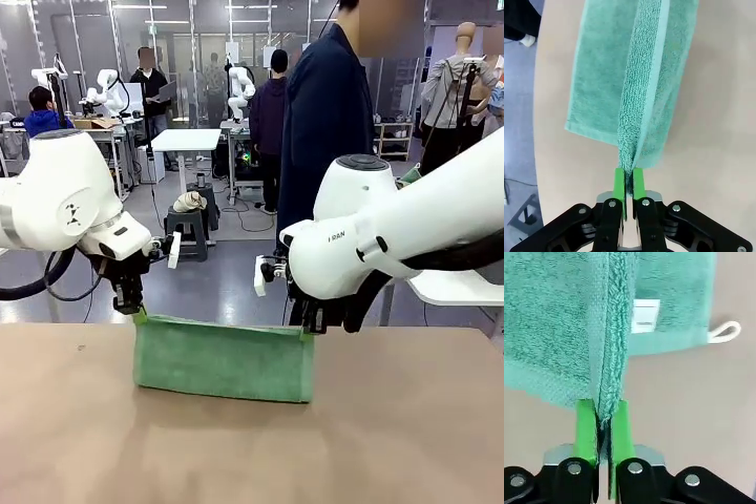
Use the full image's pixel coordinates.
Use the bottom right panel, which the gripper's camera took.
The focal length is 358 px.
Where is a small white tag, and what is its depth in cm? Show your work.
Position in the image: (645, 314)
Opposite edges: (645, 299), (645, 332)
Apparent size = 332 − 299 = 33 px
Real size ≈ 2.6 cm
Depth = focal length × real size / apparent size = 358 × 2.6 / 33 = 28.2 cm
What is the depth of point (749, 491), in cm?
38.6
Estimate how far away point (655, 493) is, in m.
0.092
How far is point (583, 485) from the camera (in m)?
0.099
